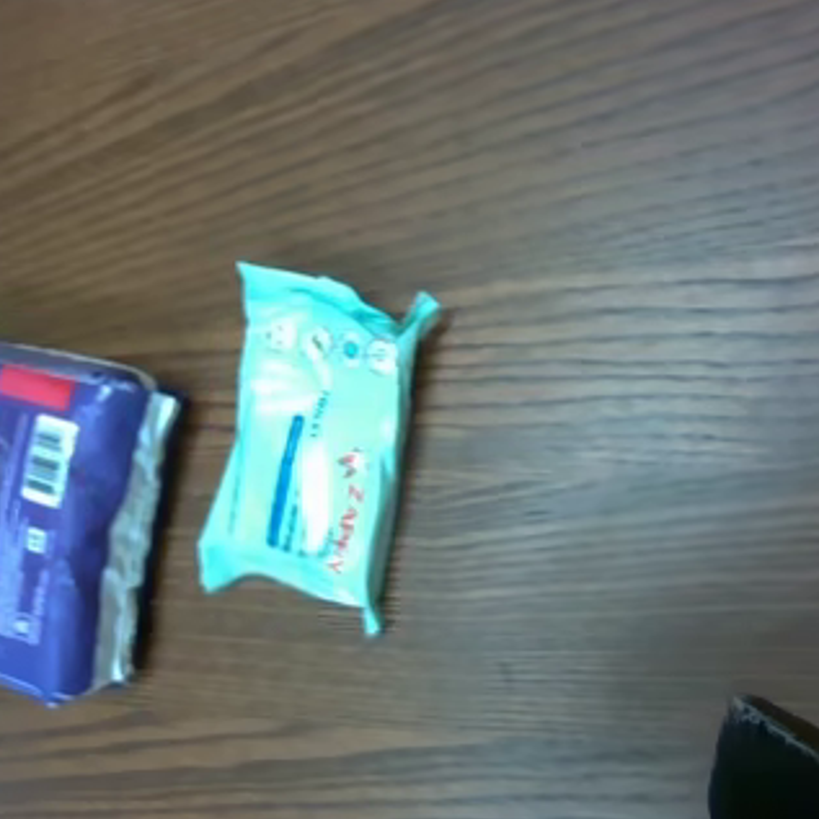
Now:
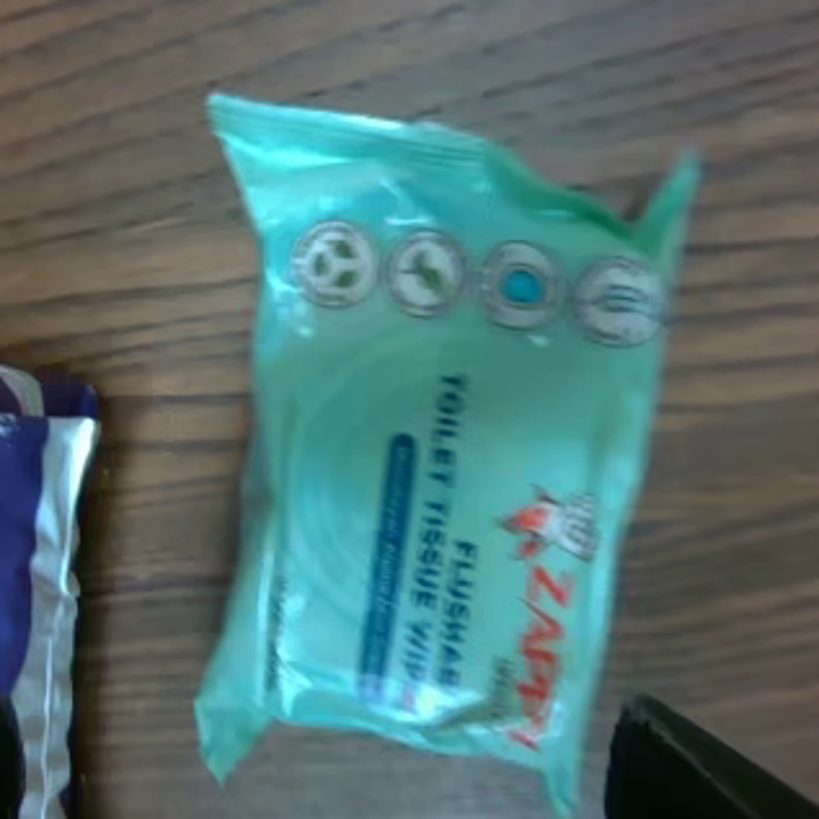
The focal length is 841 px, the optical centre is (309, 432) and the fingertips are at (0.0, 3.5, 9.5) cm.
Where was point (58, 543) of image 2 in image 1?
[149, 451]
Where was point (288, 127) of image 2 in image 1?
[268, 277]
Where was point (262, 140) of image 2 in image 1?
[257, 282]
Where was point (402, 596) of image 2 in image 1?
[289, 491]
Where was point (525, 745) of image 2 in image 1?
[334, 570]
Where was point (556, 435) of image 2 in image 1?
[361, 418]
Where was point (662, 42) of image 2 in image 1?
[428, 253]
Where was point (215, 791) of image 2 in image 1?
[210, 618]
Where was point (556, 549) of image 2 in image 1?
[358, 474]
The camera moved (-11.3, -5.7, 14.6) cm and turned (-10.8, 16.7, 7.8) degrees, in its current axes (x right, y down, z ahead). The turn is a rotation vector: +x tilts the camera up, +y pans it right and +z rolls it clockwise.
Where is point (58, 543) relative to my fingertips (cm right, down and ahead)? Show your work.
Same point in image 1: (149, 451)
Lens distortion: small
Without the rotation = (149, 451) rotated by (10.8, -16.7, -7.8) degrees = (-139, 326)
Disparity in y = 326 − 543 = -217 px
Pixels from centre = 326 − 432 = -106 px
Depth = (focal length × move down − pixels from centre × move ahead) / disparity = (841 × (-5.7) − (-106) × 14.6) / (-217) = (-4793.7 − (-1547.6)) / (-217) = -3246.1 / (-217) = 15.0 cm
Right of the camera = (x − centre x) × depth / focal length = (58 − 309) × 15.0 / 841 = -4.5 cm
Down from the camera = (y − centre y) × depth / focal length = (543 − 432) × 15.0 / 841 = 2.0 cm
Offset = (right, down, depth) − fingertips = (-4.5, 2.0, 15.0) − (0.0, 3.5, 9.5) = (-4.5, -1.5, 5.5) cm
If I closed now, would that point be between the fingertips? no
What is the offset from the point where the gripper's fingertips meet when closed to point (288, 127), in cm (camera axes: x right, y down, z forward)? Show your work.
Same point in image 1: (268, 277)
Lens distortion: small
Without the rotation = (268, 277) rotated by (10.8, -16.7, -7.8) degrees = (-34, 114)
Disparity in x = -34 − 288 = -322 px
Pixels from centre = -34 − 309 = -343 px
Depth = (focal length × move right − pixels from centre × move ahead) / disparity = (841 × (-11.3) − (-343) × 14.6) / (-322) = (-9503.3 − (-5007.8)) / (-322) = -4495.5 / (-322) = 14.0 cm
Right of the camera = (x − centre x) × depth / focal length = (288 − 309) × 14.0 / 841 = -0.3 cm
Down from the camera = (y − centre y) × depth / focal length = (127 − 432) × 14.0 / 841 = -5.1 cm
Offset = (right, down, depth) − fingertips = (-0.3, -5.1, 14.0) − (0.0, 3.5, 9.5) = (-0.3, -8.6, 4.5) cm
If I closed now, would that point be between the fingertips? no
